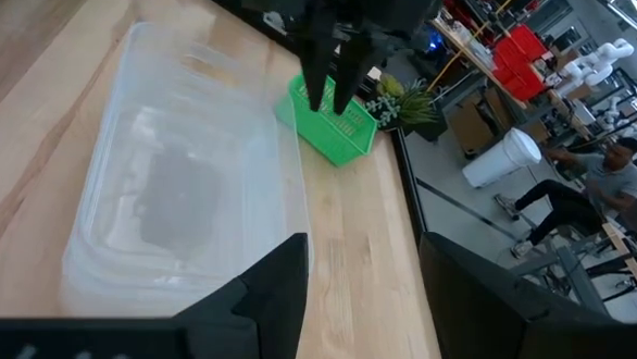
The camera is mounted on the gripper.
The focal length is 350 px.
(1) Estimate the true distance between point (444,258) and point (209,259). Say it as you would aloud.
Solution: two hundred eighty-one millimetres
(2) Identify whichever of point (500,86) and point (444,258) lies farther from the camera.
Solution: point (500,86)
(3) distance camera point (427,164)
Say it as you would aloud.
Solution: two thousand seven hundred forty millimetres
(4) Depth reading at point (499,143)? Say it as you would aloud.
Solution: two thousand nine hundred forty-two millimetres
